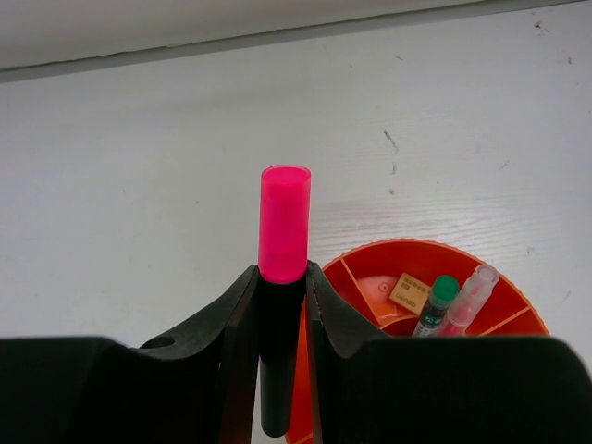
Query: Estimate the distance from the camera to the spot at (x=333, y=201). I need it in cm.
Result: 31.9
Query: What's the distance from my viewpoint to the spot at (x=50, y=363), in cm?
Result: 3.3
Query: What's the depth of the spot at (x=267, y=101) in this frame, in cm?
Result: 35.3
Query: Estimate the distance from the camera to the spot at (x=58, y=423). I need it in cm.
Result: 3.0
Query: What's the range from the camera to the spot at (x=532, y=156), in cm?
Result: 30.8
